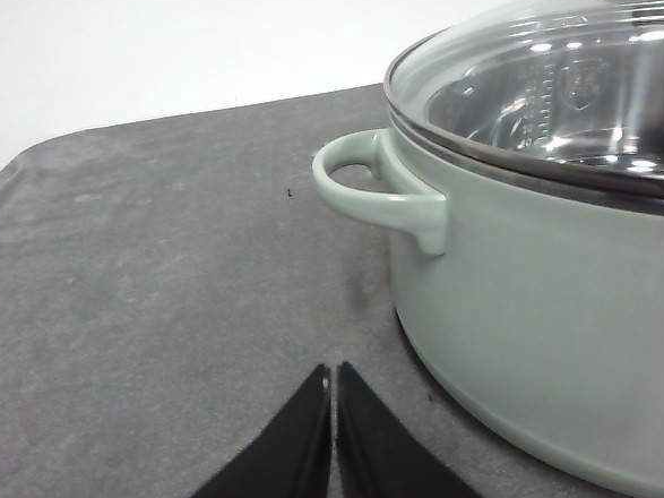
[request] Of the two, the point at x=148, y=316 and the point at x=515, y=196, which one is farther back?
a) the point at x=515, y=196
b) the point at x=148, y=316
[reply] b)
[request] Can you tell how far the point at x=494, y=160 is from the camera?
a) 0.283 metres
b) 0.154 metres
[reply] b)
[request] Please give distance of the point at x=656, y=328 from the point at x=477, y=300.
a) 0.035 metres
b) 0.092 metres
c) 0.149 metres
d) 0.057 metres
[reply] d)
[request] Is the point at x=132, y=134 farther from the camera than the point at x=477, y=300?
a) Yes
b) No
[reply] a)
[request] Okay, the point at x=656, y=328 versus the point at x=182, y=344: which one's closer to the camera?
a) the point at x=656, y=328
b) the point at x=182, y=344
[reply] a)
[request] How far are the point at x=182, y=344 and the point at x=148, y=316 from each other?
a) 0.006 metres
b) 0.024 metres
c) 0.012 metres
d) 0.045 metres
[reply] d)
